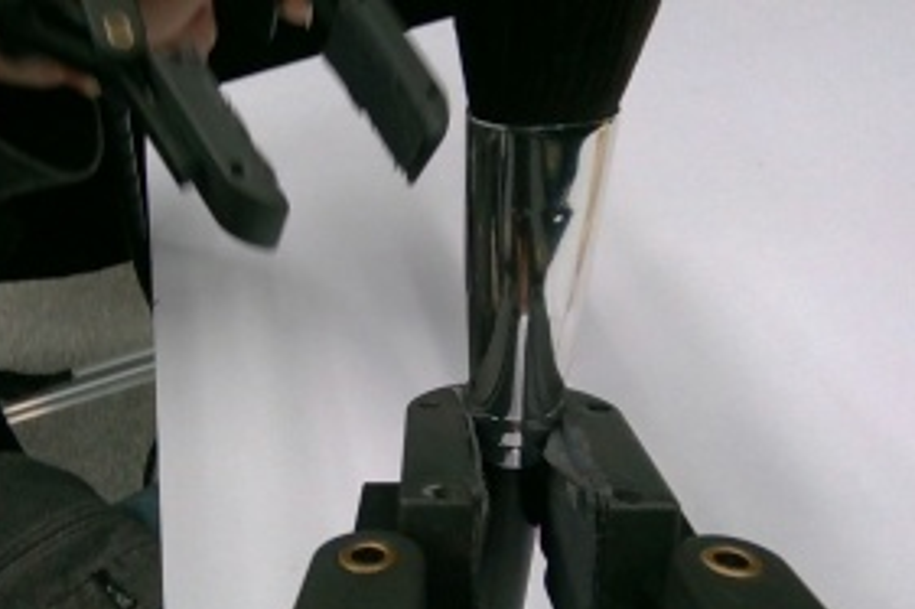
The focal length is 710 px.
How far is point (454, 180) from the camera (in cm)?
36.0
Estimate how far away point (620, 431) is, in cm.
8.8
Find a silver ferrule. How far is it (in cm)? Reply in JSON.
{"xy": [535, 167], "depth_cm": 7.1}
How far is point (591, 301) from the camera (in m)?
0.29
